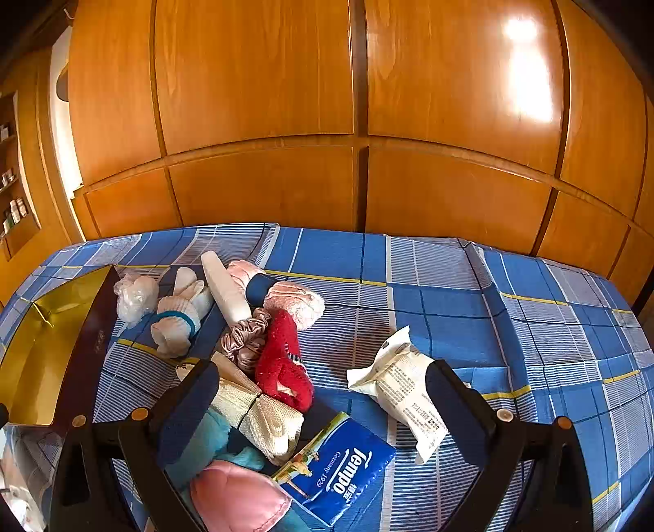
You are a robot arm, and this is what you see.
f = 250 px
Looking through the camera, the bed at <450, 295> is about 11.6 inches away.
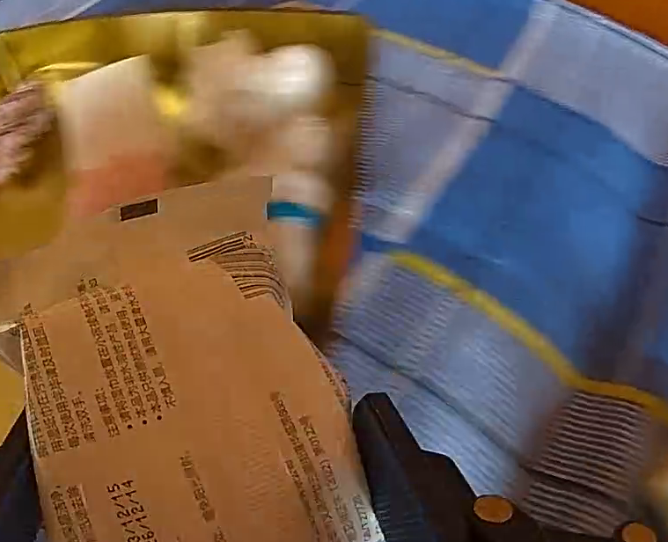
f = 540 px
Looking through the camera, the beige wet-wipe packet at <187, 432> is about 3.8 inches away.
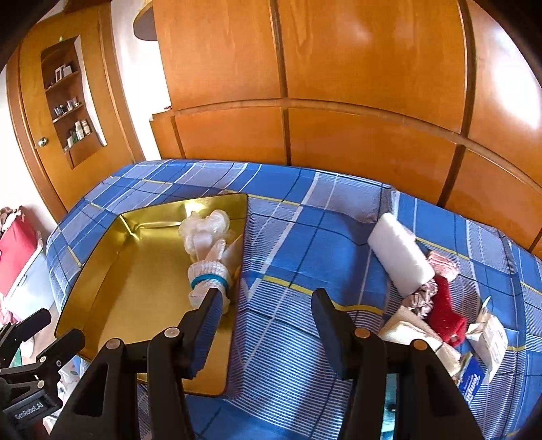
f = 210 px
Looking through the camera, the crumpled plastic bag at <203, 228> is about 10.8 inches away.
